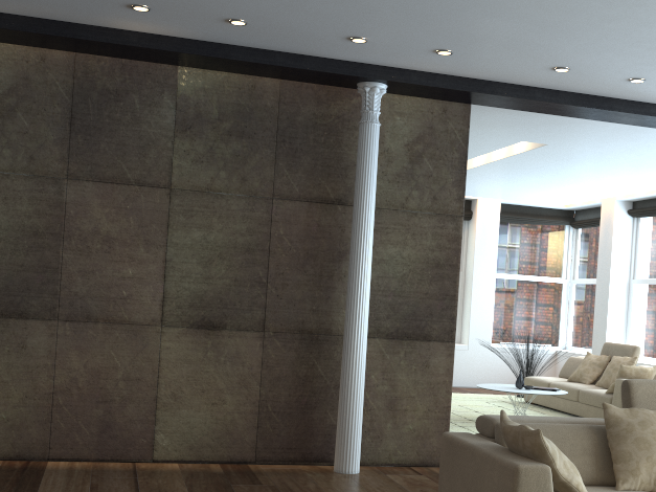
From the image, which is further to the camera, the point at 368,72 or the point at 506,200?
the point at 506,200

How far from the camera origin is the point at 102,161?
22.2ft

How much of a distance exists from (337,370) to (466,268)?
8.11m

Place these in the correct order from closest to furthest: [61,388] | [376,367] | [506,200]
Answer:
1. [61,388]
2. [376,367]
3. [506,200]

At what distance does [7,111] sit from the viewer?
6643 millimetres

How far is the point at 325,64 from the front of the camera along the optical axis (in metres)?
6.73

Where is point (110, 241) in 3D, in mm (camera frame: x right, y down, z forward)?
(-1558, -29, 6761)

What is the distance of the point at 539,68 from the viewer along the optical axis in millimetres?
6554

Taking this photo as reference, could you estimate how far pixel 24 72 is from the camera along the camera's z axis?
668 cm

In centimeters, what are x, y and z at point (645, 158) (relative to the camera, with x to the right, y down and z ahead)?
(339, -94, 985)

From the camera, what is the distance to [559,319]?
1527 cm

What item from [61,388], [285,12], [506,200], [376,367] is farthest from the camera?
[506,200]

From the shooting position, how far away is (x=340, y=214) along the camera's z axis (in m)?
7.15

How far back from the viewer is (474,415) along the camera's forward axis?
1075 centimetres

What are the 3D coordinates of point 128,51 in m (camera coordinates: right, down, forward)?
(-1.38, -1.34, 6.59)

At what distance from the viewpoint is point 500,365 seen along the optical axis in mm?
14650

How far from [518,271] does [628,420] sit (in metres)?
10.4

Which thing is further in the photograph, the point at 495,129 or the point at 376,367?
the point at 495,129

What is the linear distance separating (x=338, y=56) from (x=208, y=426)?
2851mm

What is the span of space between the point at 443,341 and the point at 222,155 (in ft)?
7.34

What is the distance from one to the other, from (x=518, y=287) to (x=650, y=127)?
759 centimetres

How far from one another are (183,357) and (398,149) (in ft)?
7.52

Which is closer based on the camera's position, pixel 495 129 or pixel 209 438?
pixel 209 438
